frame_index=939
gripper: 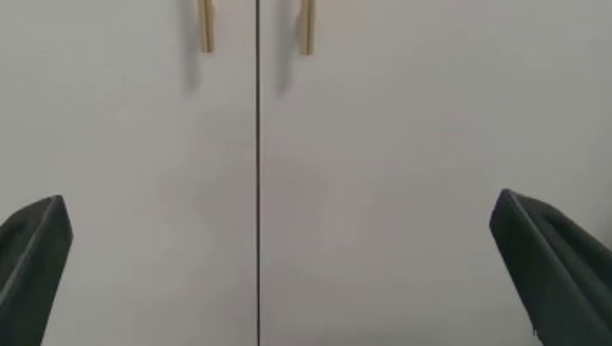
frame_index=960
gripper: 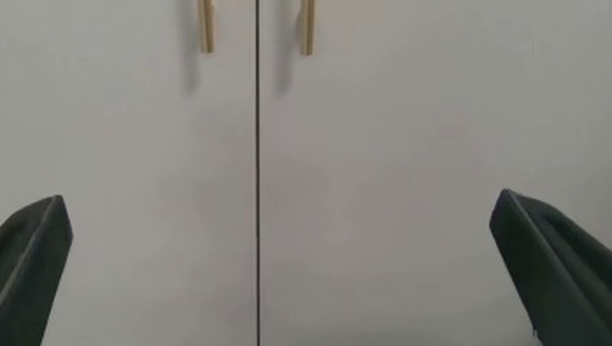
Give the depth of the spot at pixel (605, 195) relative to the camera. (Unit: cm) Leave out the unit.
58.7
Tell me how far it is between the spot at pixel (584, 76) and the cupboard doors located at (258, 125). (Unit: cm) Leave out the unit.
28.2
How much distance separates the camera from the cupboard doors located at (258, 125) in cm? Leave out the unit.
53.5
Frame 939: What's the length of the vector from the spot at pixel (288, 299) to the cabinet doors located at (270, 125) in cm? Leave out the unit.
22.3
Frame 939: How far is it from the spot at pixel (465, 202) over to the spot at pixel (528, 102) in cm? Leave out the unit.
11.2
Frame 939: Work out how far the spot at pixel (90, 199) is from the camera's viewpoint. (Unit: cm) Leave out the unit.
57.0
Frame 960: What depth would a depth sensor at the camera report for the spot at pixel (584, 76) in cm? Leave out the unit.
52.1
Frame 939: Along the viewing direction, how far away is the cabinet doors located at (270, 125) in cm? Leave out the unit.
53.4
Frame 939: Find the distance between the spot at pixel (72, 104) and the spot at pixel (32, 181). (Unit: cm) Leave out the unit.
10.3
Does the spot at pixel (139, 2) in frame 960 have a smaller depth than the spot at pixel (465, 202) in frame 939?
Yep
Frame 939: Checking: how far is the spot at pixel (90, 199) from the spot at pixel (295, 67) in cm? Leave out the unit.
25.0
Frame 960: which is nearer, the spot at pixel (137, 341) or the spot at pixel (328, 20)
spot at pixel (328, 20)
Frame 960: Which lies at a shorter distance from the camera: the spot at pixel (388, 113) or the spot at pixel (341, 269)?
spot at pixel (388, 113)
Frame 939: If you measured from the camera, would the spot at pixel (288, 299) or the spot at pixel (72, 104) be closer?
spot at pixel (72, 104)
